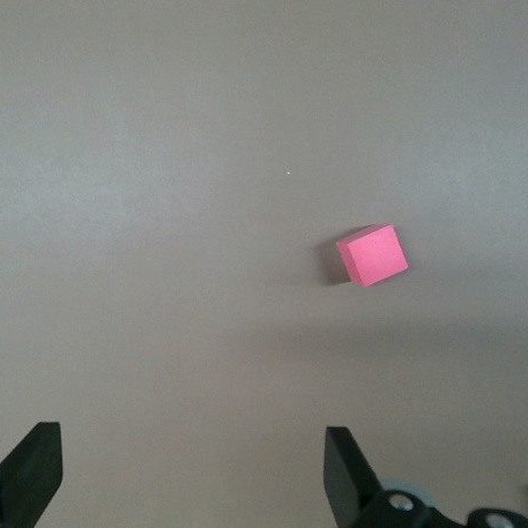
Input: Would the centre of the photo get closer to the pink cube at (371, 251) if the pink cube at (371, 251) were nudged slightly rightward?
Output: no
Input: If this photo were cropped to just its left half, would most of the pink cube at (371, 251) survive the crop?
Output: no
